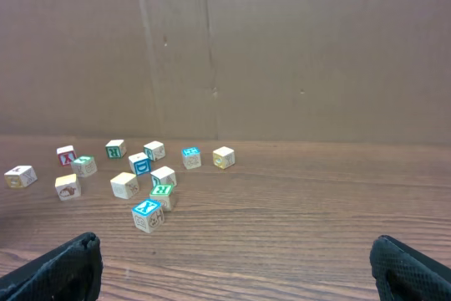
After rotating the picture a whole turn, is the cream picture cube located at (223, 154) on the left or right of the picture-face cube located at (124, 184)?
Answer: Right.
Cropping steadily from the left border, which object starts losing pixels first: the picture-face cube located at (124, 184) or the cream picture cube located at (223, 154)?
Answer: The picture-face cube.
